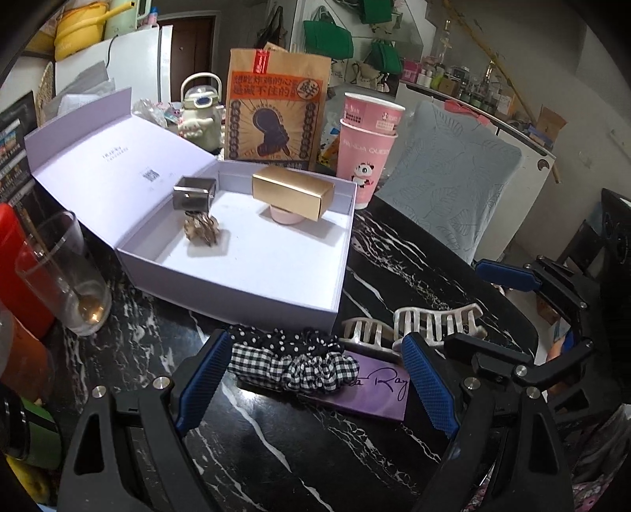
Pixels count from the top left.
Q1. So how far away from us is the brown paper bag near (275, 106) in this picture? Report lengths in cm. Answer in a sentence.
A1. From the viewpoint of this photo, the brown paper bag near (275, 106) is 30.4 cm away.

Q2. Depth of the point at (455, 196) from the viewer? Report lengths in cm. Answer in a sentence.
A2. The camera sees the point at (455, 196) at a depth of 72.2 cm.

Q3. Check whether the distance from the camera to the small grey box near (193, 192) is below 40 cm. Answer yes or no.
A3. Yes.

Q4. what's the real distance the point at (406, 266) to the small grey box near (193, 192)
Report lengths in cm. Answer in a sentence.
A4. Between the point at (406, 266) and the small grey box near (193, 192), the distance is 27.7 cm.

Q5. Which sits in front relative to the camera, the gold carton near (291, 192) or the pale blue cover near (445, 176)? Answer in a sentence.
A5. In this photo, of the gold carton near (291, 192) and the pale blue cover near (445, 176), the one closer to the camera is the gold carton.

